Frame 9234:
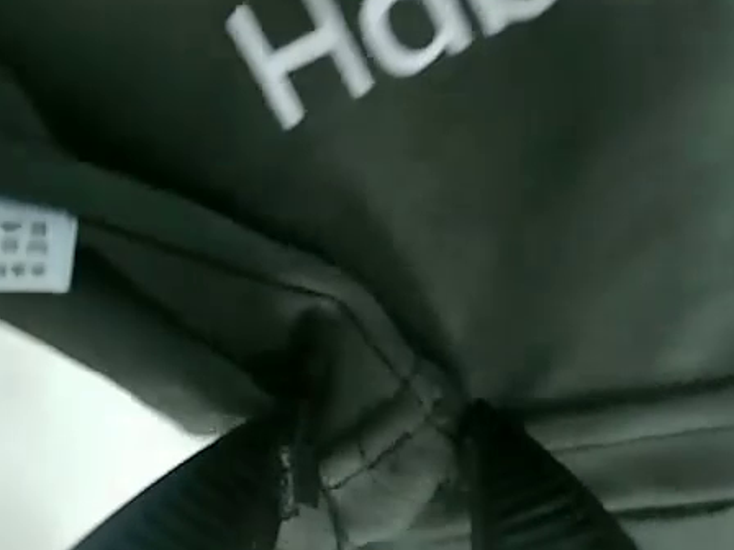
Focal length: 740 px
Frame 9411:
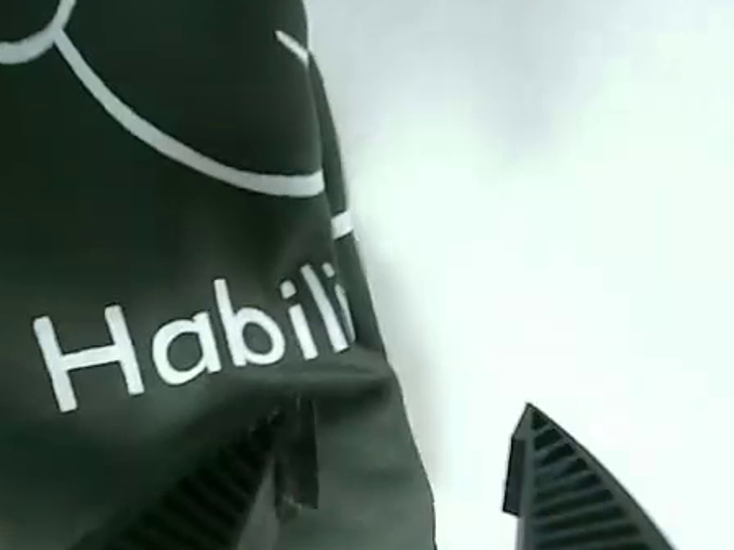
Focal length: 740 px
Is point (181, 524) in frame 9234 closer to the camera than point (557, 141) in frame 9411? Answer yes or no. Yes.
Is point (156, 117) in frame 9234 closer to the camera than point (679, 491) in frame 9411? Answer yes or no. Yes.
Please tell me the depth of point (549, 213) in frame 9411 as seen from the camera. Approximately 7.0 in.
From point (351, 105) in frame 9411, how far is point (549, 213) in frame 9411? Approximately 2.1 in.
